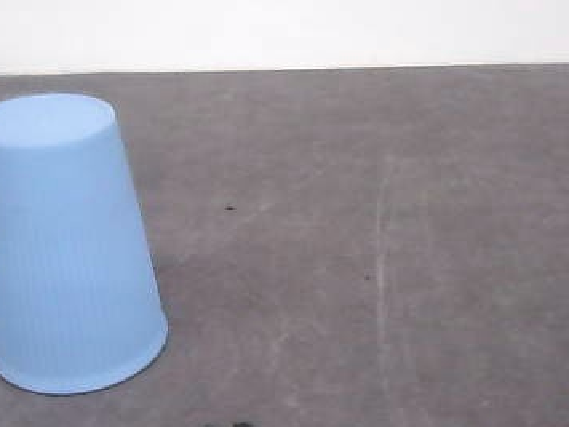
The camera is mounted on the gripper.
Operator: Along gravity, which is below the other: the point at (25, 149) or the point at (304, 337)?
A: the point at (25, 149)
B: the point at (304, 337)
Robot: B
